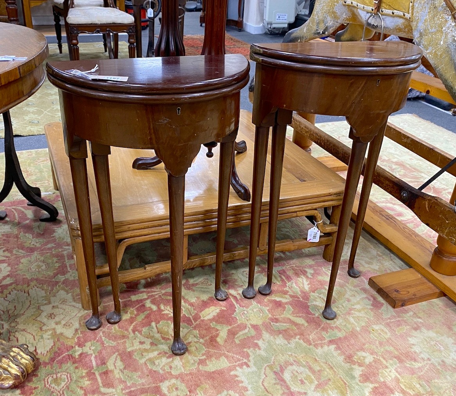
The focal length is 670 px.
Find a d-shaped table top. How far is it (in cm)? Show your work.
Pixel: (156, 74)
Opposite edges: (49, 75), (247, 73)
Apparent size = √((247 - 49)² + (75 - 73)²) = 198 px
True size ≈ 49.8 cm
Distance from the camera = focal length · true size / apparent size = 670 · 49.8 / 198 = 168.5 cm
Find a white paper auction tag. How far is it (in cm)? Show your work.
Pixel: (109, 78)
Opposite edges: (89, 77), (127, 78)
Apparent size = √((127 - 89)² + (78 - 77)²) = 38 px
True size ≈ 9.2 cm
Distance from the camera = focal length · true size / apparent size = 670 · 9.2 / 38 = 162.2 cm
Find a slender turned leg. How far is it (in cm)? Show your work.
Pixel: (345, 216)
Opposite edges: (325, 318), (358, 140)
Apparent size = √((358 - 325)² + (318 - 140)²) = 181 px
True size ≈ 53.7 cm
Distance from the camera = focal length · true size / apparent size = 670 · 53.7 / 181 = 198.8 cm
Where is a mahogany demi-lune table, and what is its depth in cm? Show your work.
Pixel: (149, 122)
Opposite edges: (117, 321), (163, 58)
Apparent size = √((163 - 117)² + (321 - 58)²) = 267 px
True size ≈ 66.4 cm
Distance from the camera = focal length · true size / apparent size = 670 · 66.4 / 267 = 166.6 cm
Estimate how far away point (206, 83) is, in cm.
162.6
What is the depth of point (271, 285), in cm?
229.6
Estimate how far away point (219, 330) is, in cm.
207.4
